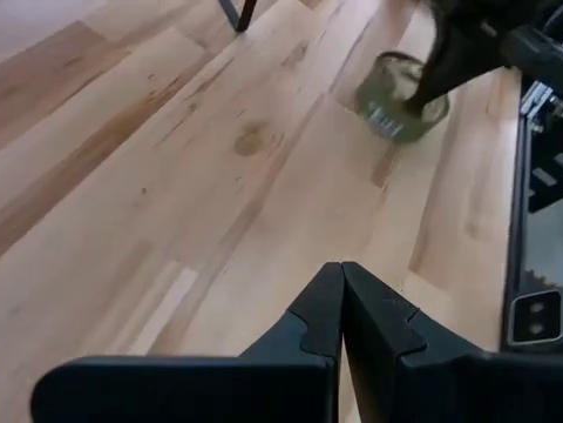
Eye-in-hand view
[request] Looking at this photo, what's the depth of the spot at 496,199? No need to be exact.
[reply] 37 cm
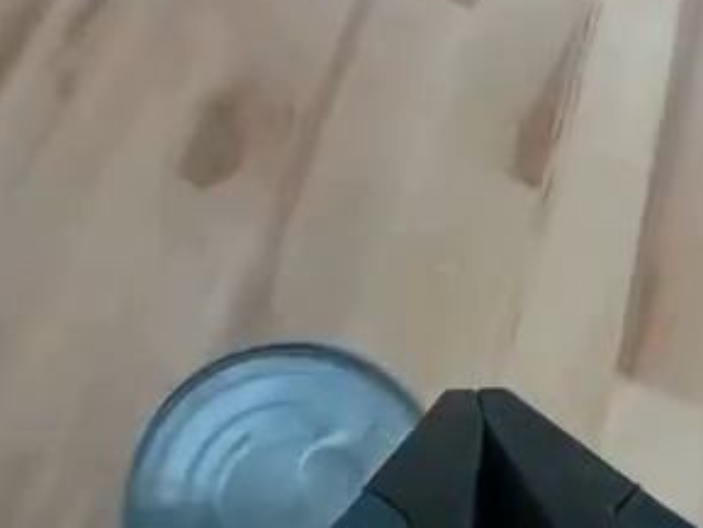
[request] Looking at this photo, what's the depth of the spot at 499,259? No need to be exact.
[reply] 28 cm
